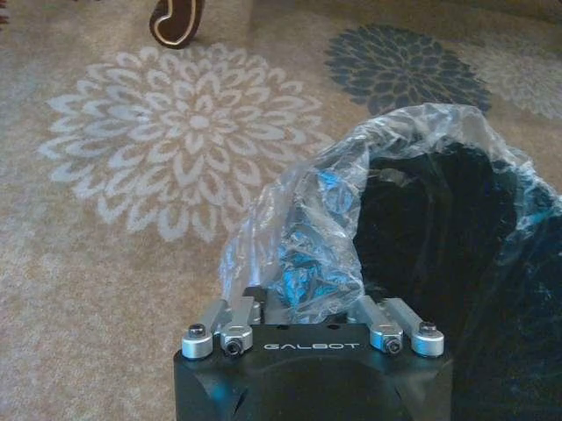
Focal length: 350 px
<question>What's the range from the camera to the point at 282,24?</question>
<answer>About 0.770 m.</answer>
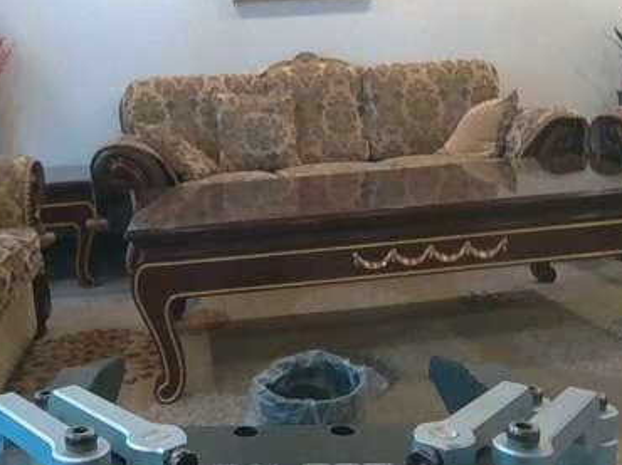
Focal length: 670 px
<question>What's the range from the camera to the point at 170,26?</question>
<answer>About 3.622 m.</answer>
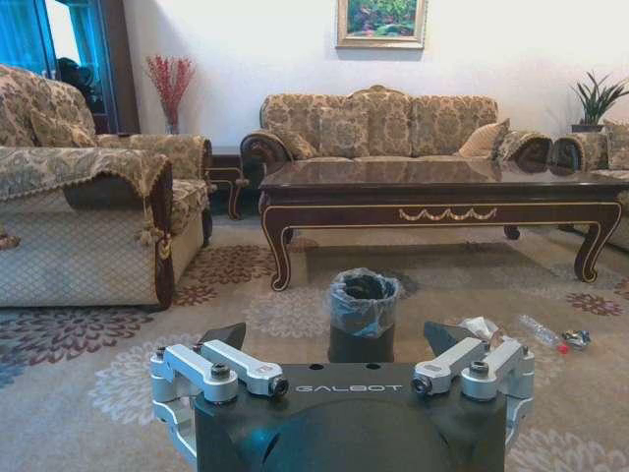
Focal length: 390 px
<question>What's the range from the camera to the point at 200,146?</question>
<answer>About 2.214 m.</answer>
